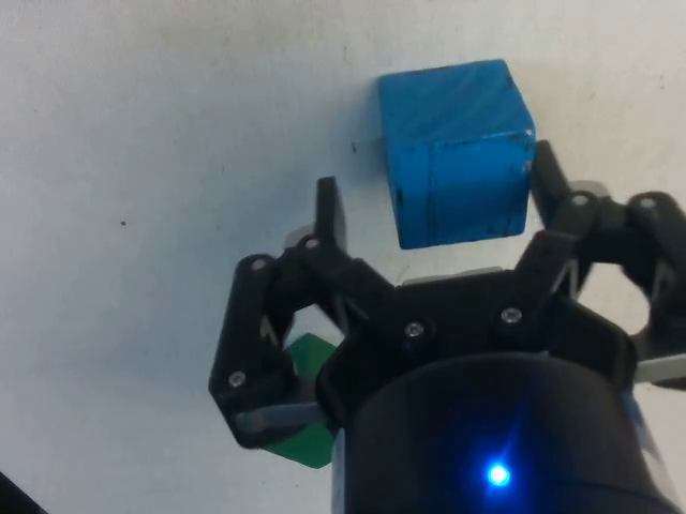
Operator: What is the true 3D distance from the spot at pixel (637,72) to the spot at pixel (129,447)?
Robot: about 0.383 meters
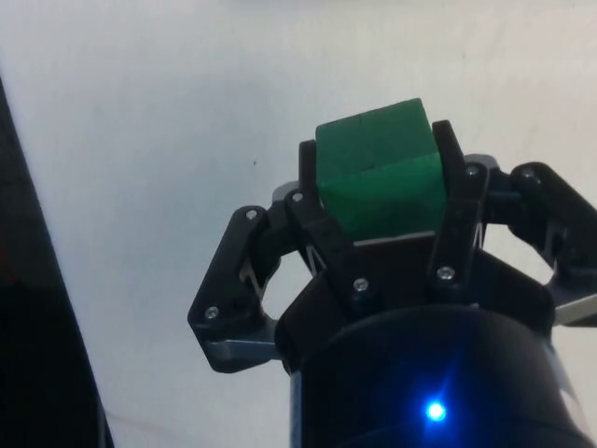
Operator: What is the true 3D distance from the spot at pixel (393,343) to the spot at pixel (154,78)?
Robot: about 0.346 meters
